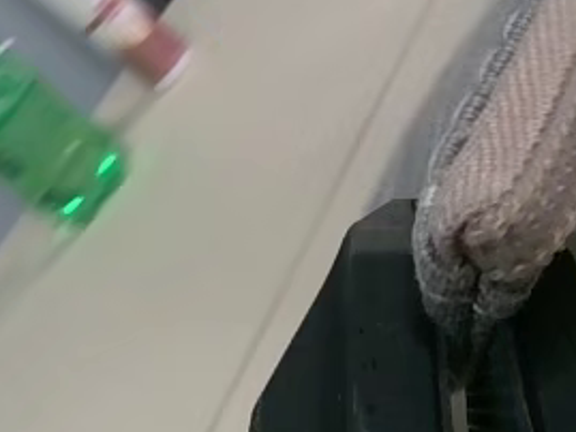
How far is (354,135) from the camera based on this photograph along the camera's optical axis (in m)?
0.307

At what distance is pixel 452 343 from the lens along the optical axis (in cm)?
7.2

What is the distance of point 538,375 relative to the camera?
6.5 cm

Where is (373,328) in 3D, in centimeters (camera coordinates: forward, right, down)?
(7.0, 0.7, 0.9)

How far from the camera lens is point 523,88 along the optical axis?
2.65 inches

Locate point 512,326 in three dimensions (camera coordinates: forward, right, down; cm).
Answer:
(6.9, 1.8, 0.9)

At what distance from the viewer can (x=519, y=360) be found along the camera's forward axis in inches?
2.62

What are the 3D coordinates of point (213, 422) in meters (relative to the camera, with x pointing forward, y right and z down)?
(0.265, -0.022, 0.062)

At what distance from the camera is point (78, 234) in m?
0.506

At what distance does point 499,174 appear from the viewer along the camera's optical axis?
0.213 ft

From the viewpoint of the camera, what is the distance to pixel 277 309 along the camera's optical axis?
276 millimetres

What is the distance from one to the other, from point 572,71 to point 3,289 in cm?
53.2

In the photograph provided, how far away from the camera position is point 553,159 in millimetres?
65
